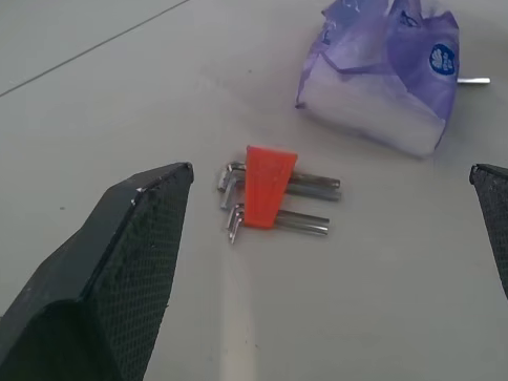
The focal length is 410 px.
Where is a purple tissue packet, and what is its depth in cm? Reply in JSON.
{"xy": [380, 75], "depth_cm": 23.8}
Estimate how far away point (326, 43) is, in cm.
24.7
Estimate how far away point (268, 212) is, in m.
0.21
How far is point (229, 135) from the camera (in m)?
0.25
